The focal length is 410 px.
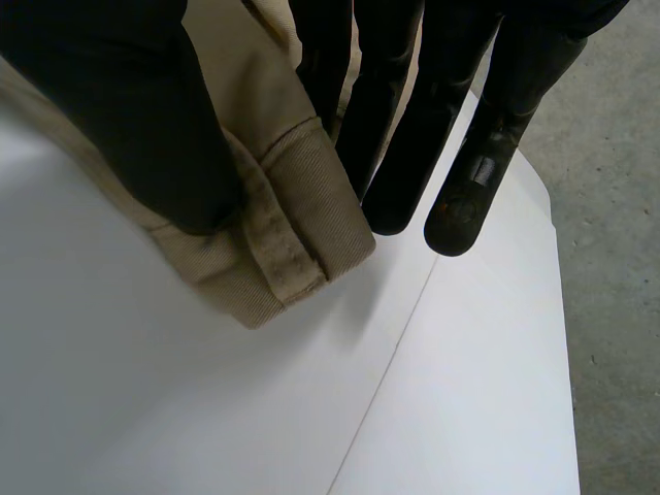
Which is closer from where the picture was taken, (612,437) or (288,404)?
(288,404)

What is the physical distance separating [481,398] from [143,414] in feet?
0.491

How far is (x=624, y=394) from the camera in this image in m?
0.704

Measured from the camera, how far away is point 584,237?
0.622 m

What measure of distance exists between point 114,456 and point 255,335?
0.154 feet

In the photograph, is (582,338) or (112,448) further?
(582,338)

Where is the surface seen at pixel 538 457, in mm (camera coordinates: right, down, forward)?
(103, 103, 194)

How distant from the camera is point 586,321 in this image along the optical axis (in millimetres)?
677

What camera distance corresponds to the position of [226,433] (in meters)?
0.105

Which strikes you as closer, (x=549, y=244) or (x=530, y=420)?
(x=530, y=420)

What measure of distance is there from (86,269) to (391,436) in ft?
0.359

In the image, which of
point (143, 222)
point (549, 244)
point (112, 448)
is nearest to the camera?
point (112, 448)

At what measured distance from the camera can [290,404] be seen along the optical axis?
0.120m

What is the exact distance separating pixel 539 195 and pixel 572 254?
0.585 feet

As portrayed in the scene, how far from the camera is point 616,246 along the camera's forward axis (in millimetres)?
609

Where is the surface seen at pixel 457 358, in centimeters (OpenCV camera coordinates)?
(6.1, 5.4, 19.0)

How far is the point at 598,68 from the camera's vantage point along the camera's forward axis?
52.8cm

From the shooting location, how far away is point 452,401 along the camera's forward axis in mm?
171

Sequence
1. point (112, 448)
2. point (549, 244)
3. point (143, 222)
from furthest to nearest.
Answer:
point (549, 244) → point (143, 222) → point (112, 448)

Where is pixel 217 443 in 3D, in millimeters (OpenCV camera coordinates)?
(-28, 51, 102)

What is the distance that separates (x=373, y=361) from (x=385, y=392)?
0.038 ft

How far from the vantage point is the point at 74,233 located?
103 millimetres

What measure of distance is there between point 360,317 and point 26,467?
0.110m
